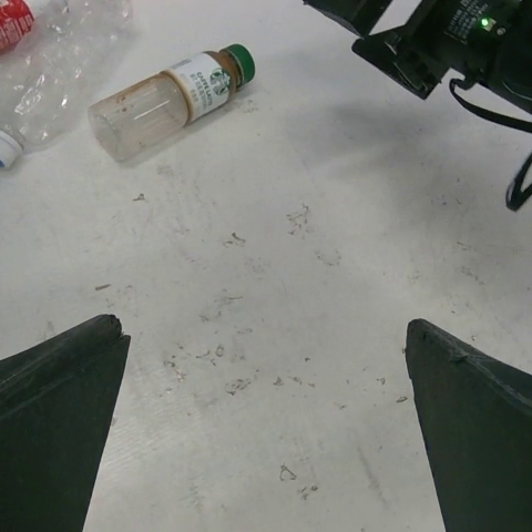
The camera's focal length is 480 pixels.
Need to move the gripper away from the bottle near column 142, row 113 — which way sideways should it go?
Answer:
Right.
Does a forward translation of 22in carry the gripper's fingertips past the point level with the bottle?
Answer:
Yep.
